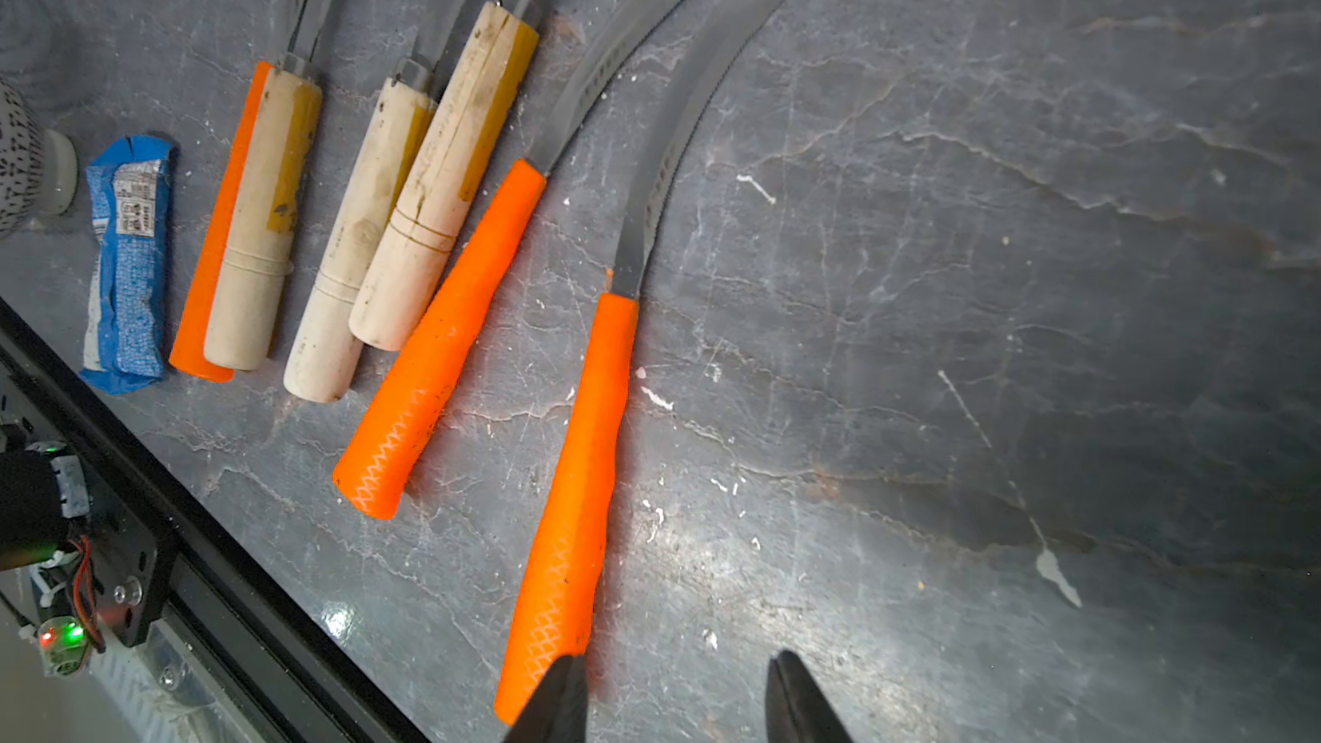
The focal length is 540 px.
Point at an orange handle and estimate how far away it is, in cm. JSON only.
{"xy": [555, 609], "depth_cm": 18.1}
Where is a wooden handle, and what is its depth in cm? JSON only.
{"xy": [325, 349], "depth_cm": 22.0}
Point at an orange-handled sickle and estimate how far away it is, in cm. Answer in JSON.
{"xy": [187, 355], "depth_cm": 25.4}
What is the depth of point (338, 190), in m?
0.247
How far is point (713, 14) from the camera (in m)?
0.178
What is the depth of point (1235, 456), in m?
0.130
